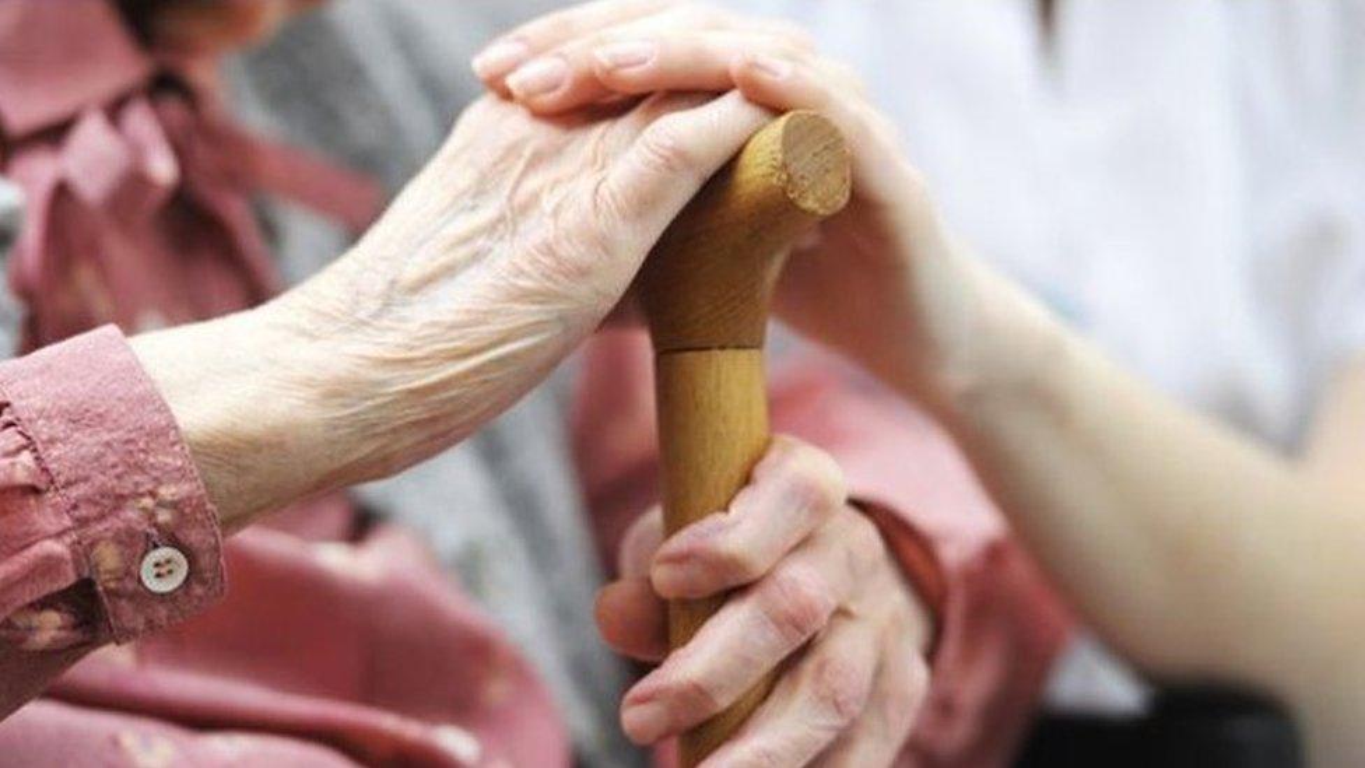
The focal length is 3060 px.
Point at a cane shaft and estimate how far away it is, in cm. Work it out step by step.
Location: (729, 336)
Edges: (684, 761), (779, 118)
Span in the image = √((779 − 684)² + (761 − 118)²) = 650 px
Actual span ≈ 16.0 cm
Depth = focal length × actual span ÷ span in the image = 3060 × 16.0 ÷ 650 = 75.3 cm
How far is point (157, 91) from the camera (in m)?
0.962
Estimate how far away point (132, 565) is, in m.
0.684
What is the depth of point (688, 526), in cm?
75.4
